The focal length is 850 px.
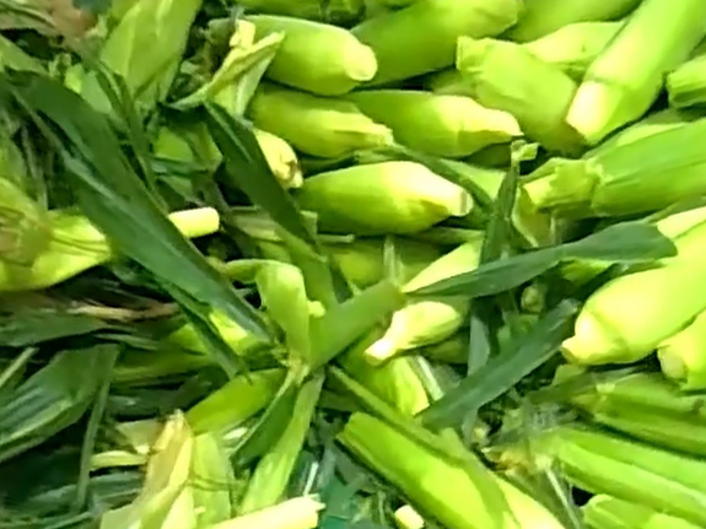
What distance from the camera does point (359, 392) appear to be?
0.661 metres

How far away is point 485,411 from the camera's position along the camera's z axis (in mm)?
635

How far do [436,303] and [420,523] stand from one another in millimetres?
161

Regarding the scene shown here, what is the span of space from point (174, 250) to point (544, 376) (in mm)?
278

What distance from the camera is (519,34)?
0.735 m

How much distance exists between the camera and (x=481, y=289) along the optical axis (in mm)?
612

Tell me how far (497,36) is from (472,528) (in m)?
0.411

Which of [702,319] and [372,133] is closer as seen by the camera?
[702,319]

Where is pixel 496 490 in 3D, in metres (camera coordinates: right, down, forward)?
(0.100, 0.157, 0.569)

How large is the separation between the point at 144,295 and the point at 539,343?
322 mm

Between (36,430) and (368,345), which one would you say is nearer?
(36,430)

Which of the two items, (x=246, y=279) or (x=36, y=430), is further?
(x=246, y=279)

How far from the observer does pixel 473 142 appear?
0.709 m

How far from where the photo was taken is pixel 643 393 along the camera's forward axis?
559mm

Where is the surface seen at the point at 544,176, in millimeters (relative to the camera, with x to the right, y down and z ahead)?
(140, -63, 620)

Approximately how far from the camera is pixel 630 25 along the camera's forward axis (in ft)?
2.261

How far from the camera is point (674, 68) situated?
677mm

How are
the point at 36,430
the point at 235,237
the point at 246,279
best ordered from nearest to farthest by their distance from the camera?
the point at 36,430, the point at 246,279, the point at 235,237

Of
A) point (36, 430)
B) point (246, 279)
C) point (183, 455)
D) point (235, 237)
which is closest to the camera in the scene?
point (36, 430)

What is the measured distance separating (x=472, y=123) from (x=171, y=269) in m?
0.287

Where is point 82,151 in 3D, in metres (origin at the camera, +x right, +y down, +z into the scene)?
(-0.186, -0.076, 0.626)

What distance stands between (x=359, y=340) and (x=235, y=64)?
0.861 ft

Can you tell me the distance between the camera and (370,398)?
0.652 m
